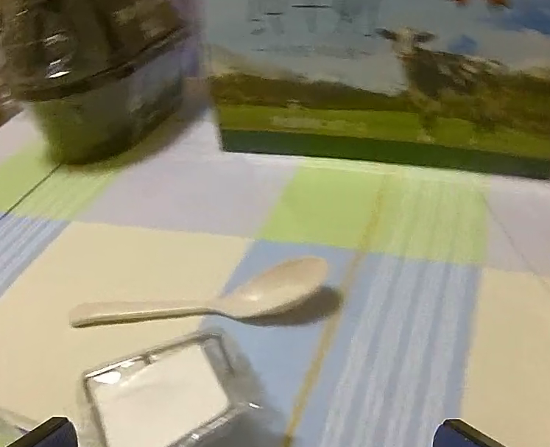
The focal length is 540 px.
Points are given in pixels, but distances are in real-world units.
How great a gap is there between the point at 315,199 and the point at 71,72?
8.31 inches

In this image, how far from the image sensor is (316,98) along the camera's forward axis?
0.408 meters

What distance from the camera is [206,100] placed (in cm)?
55.5

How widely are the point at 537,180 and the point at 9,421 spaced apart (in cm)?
39.4

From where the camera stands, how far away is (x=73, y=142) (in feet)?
1.475

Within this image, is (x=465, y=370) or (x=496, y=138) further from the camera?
(x=496, y=138)

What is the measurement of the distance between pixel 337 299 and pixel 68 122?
0.891 ft

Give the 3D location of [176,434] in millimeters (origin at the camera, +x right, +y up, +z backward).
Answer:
(-38, -82, -201)

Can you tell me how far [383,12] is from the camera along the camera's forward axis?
354 millimetres

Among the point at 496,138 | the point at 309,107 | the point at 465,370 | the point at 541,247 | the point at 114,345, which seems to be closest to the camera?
the point at 465,370

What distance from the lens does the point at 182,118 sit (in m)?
0.526

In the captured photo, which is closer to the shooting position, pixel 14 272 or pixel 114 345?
pixel 114 345

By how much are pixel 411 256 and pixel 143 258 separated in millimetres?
170

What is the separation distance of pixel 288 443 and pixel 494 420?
97mm

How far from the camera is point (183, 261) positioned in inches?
13.67

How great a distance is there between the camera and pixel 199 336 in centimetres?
25.2

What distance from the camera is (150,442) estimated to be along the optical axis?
202mm

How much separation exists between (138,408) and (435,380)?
141mm

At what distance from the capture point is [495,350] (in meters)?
0.265

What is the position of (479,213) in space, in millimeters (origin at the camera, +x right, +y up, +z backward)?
(140, 10, -362)

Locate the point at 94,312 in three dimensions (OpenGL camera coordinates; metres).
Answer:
(-0.106, -0.051, -0.310)

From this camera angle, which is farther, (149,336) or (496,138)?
(496,138)

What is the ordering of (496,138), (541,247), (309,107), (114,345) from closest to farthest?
(114,345), (541,247), (496,138), (309,107)
